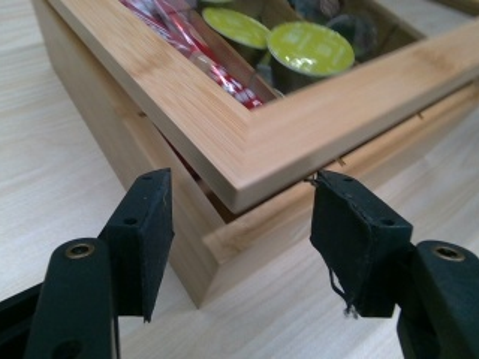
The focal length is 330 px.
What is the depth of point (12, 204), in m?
0.199
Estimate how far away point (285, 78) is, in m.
0.194
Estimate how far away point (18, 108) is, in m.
0.240
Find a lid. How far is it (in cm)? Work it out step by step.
Pixel: (309, 47)
Edges: (270, 49), (351, 49)
Size in pixels = 351 - 270 = 81 px
Physical size ~ 5.1 cm
Depth = focal length * physical size / size in pixels = 330 * 5.1 / 81 = 20.8 cm
